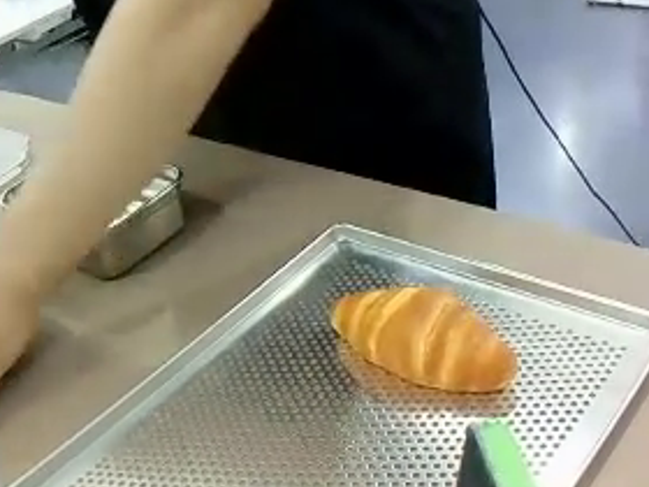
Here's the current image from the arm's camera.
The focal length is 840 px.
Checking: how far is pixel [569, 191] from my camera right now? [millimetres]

~2269 mm

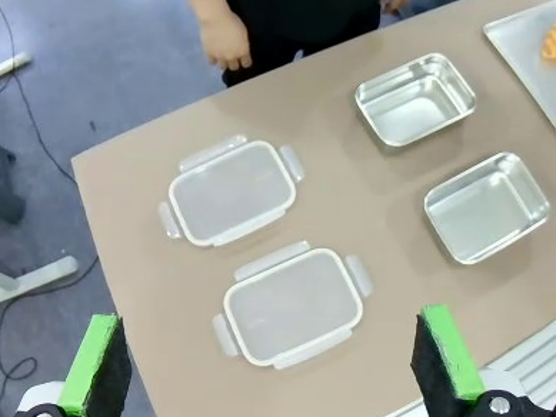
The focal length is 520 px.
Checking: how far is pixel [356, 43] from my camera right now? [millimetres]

~909 mm

